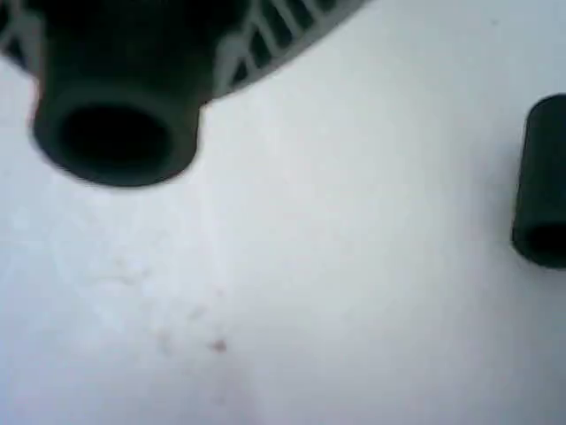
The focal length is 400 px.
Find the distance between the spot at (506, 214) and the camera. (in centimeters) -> ~19.1 centimetres.
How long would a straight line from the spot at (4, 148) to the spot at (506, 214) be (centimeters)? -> ~23.7 centimetres.
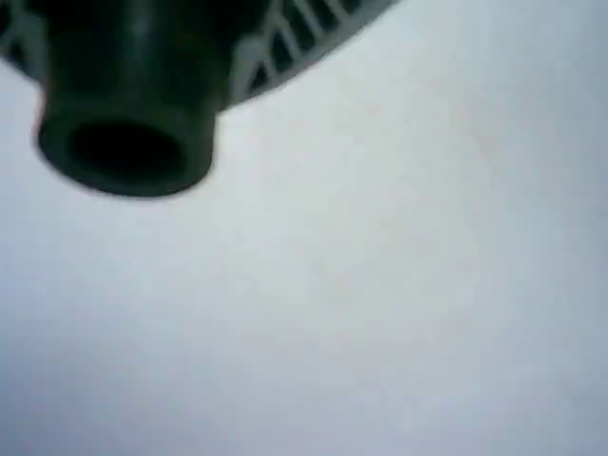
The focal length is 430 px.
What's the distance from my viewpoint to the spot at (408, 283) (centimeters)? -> ~21.2 centimetres.
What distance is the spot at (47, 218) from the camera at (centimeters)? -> ~18.3 centimetres.
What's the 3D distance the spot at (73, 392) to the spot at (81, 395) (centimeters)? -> ~0.4 centimetres.
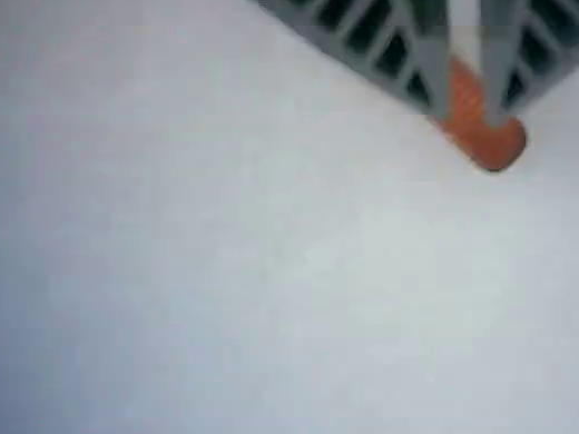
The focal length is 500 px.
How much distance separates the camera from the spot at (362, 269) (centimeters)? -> ~16.8 centimetres.
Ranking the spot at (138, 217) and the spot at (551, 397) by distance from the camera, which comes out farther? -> The spot at (138, 217).
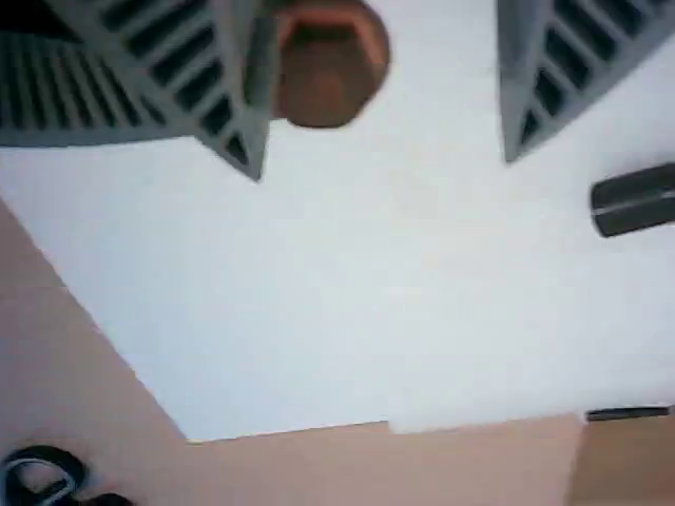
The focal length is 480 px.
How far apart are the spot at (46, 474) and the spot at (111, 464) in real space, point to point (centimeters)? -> ~2.7 centimetres.
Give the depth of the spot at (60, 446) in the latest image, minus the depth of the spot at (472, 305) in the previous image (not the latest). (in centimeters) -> 5.3 centimetres.
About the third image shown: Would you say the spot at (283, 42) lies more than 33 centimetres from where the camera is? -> No.
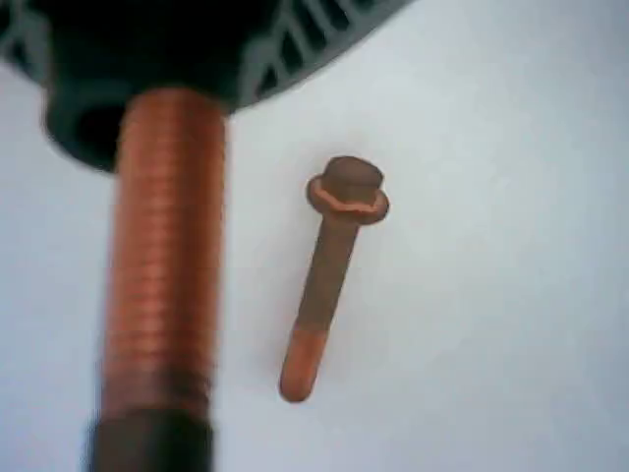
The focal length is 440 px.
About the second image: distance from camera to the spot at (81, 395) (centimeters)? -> ~21.2 centimetres.
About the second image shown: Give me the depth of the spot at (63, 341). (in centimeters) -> ~20.2 centimetres.
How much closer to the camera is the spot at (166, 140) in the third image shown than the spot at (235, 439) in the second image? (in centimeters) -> 4.2 centimetres.
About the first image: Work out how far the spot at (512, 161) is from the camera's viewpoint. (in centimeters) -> ~17.9 centimetres.
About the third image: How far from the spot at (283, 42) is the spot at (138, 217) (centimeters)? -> ~8.9 centimetres.
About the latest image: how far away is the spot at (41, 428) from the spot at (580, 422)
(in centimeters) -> ~25.6 centimetres.
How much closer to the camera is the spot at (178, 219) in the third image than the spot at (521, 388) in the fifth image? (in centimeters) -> 4.2 centimetres.
